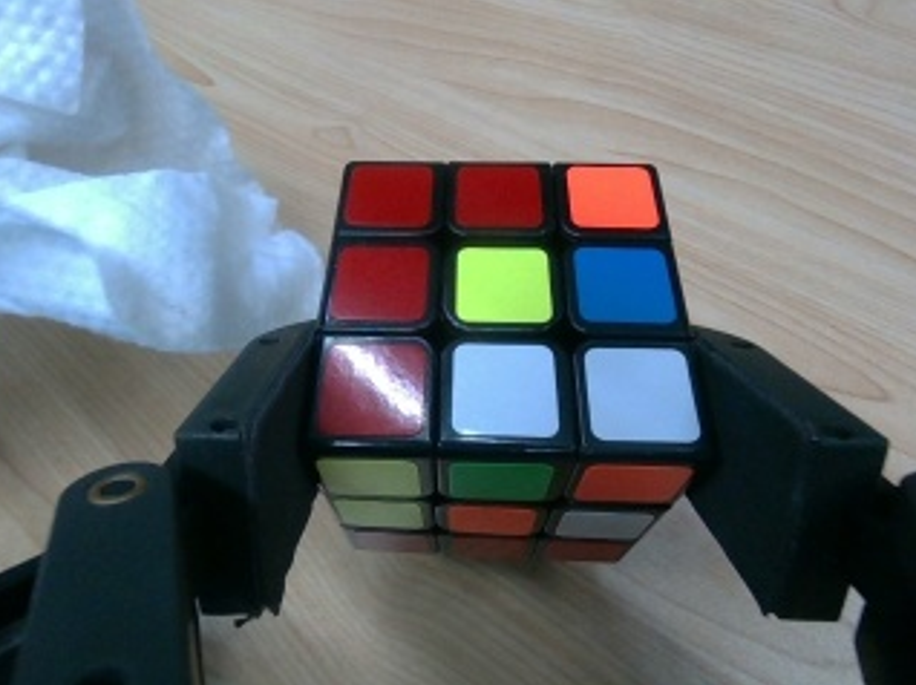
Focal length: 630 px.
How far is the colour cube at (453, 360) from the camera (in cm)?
8.0
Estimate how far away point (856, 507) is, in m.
0.063
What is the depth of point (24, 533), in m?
0.168
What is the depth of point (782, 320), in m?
0.178
